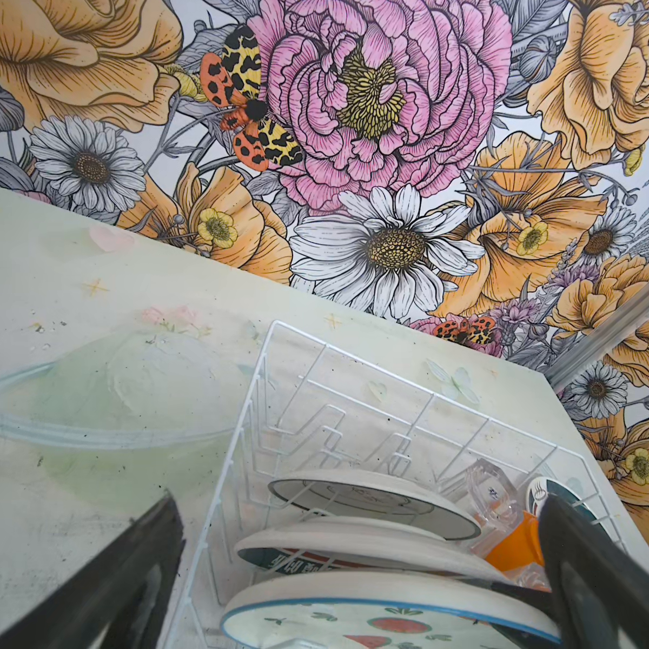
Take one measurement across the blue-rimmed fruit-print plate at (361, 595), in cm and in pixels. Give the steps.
Actual size ≈ 15.1 cm
Edge pixels: (224, 610), (539, 610)
Size in pixels = 539 − 224 = 315 px
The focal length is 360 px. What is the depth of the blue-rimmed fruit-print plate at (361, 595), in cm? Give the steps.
Distance from the camera = focal length × actual size ÷ size in pixels = 360 × 15.1 ÷ 315 = 17.3 cm
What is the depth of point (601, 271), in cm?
74.3
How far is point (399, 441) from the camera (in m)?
0.508
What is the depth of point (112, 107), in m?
0.449
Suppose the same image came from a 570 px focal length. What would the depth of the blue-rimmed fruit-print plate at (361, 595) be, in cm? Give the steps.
Distance from the camera = focal length × actual size ÷ size in pixels = 570 × 15.1 ÷ 315 = 27.3 cm
